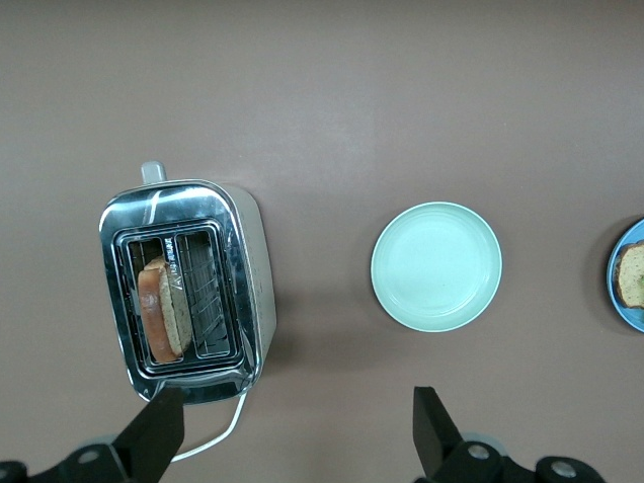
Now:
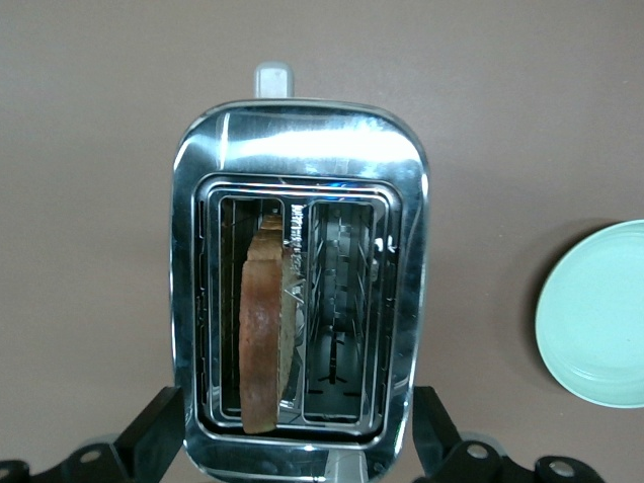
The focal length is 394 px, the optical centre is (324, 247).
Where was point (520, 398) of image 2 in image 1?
[384, 340]
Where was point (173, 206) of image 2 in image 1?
[102, 251]
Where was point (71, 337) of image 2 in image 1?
[64, 360]
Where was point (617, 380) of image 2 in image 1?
[443, 314]
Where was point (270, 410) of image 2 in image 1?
[168, 349]
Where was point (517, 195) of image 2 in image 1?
[345, 204]
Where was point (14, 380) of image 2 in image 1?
[28, 399]
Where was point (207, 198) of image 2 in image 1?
[120, 244]
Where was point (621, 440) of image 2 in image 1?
[460, 356]
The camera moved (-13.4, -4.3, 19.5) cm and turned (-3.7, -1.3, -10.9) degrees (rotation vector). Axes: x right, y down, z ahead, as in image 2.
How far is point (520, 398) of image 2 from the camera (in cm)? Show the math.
In image 1: (384, 340)
Lens distortion: small
With the camera's turn undone = (384, 340) rotated by (3.7, 1.3, 10.9) degrees = (376, 324)
Shift in x = 376 - 520 = -144 px
Pixels from centre = 376 - 324 = 52 px
Depth = (focal length × move right - pixels from centre × move ahead) / shift = (394 × (-13.4) - 52 × 19.5) / (-144) = (-5279.6 - 1014) / (-144) = -6293.6 / (-144) = 43.7 cm
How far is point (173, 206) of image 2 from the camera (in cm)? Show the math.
In image 1: (102, 251)
Lens distortion: small
With the camera's turn undone = (102, 251) rotated by (3.7, 1.3, 10.9) degrees = (118, 185)
Shift in x = 118 - 173 = -55 px
Pixels from centre = 118 - 324 = -206 px
Depth = (focal length × move right - pixels from centre × move ahead) / shift = (394 × (-13.4) - (-206) × 19.5) / (-55) = (-5279.6 - (-4017)) / (-55) = -1262.6 / (-55) = 23.0 cm
